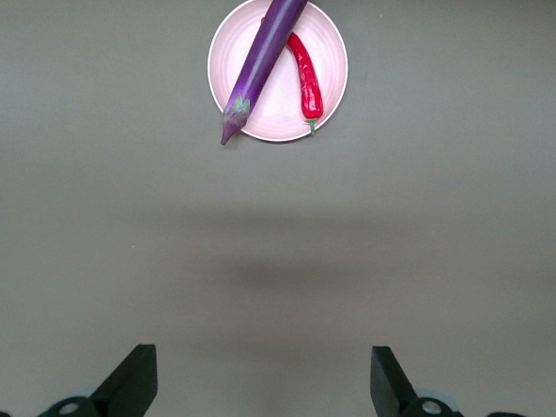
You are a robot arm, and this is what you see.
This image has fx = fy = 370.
Question: Based on this photo, what's the distance between the point at column 162, row 375 and the point at column 82, row 364, in millimeters? Tell me briefly.
Answer: Approximately 143 mm.

Question: What is the distance between the camera and the point at column 57, row 168, in millimeters? Answer in a sentence.
Answer: Its depth is about 575 mm.

Question: So how far away from us is the point at column 82, row 364 in this picture, in millimeters? Tell me briefly.
Answer: 627 mm.

Question: Estimate how far from the lens the point at column 213, row 78 is. (Unit: millimeters) Tell me briefly.
Answer: Around 524 mm.

Question: Estimate how far from the lens the point at column 162, row 375 is. (Unit: millimeters) Tell me briefly.
Answer: 616 mm or so.

Question: What's the z-distance of the point at column 64, row 146 from the camera, in millimeters? Tell me briefly.
Answer: Around 568 mm.

Question: How far off is the point at column 405, row 259 from whoever took this picture, in millimeters? Answer in a sentence.
Answer: Its depth is about 569 mm.

Question: Quick one: depth of the point at column 150, row 148, in millimeters? Answer in a sentence.
Answer: It's about 563 mm away.

